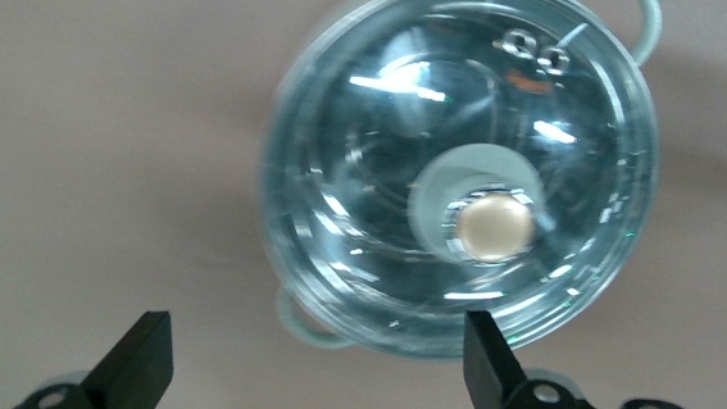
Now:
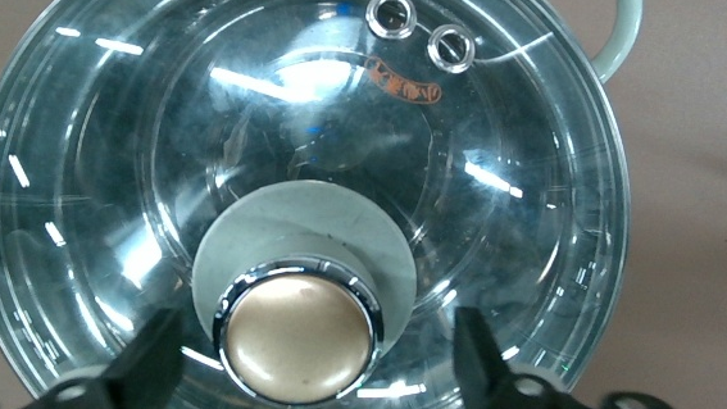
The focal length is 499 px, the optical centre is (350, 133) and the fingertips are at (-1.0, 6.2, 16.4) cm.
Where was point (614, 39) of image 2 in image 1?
[643, 40]
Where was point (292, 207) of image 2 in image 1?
[471, 160]
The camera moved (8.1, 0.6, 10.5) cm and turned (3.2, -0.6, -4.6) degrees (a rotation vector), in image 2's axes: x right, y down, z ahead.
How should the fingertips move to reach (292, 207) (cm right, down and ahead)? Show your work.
In image 1: (471, 160)
Lens distortion: small
Without the rotation = (471, 160) rotated by (-3.2, 0.6, 4.6) degrees = (473, 198)
Disparity in x = 473 - 292 = 181 px
Pixels from centre = 473 - 350 = 123 px
Depth = (focal length * move right - pixels from centre * move ahead) / disparity = (499 * 8.1 - 123 * 10.5) / 181 = (4041.9 - 1291.5) / 181 = 2750.4 / 181 = 15.2 cm
Right of the camera = (x - centre x) * depth / focal length = (292 - 350) * 15.2 / 499 = -1.8 cm
Down from the camera = (y - centre y) * depth / focal length = (207 - 133) * 15.2 / 499 = 2.3 cm
Offset = (right, down, depth) - fingertips = (-1.8, 2.3, 15.2) - (-1.0, 6.2, 16.4) = (-0.8, -3.9, -1.2) cm
Between the fingers? no
